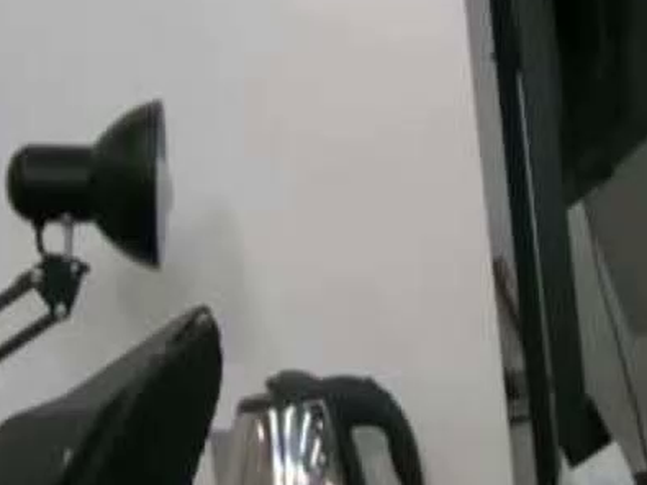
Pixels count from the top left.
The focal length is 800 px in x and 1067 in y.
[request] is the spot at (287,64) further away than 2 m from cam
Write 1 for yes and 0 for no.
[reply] 0
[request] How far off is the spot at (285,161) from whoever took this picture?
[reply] 92.6 cm or so.
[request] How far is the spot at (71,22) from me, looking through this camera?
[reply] I'd say 97.8 cm.
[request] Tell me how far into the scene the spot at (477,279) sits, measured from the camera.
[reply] I'd say 88.3 cm.
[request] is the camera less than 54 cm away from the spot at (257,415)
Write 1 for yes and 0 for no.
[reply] 0
